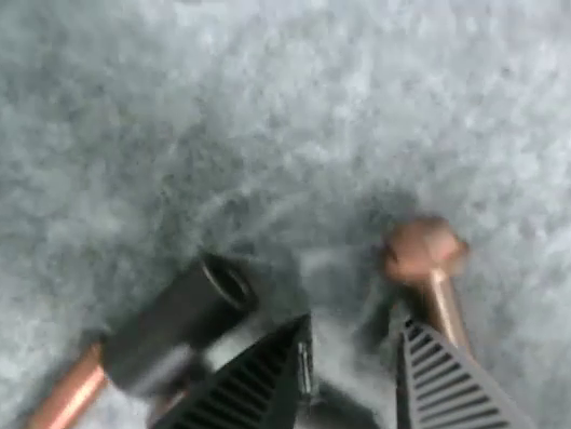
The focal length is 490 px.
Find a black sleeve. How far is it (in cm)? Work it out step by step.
Position in the image: (178, 318)
Opposite edges: (115, 384), (246, 267)
Size in the image = sqrt((246 - 115)^2 + (384 - 267)^2) = 176 px
Real size: about 3.8 cm
Distance = focal length * real size / size in the image = 490 * 3.8 / 176 = 10.6 cm
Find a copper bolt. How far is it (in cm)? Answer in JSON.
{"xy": [425, 252], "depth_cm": 10.9}
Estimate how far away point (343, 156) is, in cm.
10.9
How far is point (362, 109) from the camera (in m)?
0.107
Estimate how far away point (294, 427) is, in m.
0.115
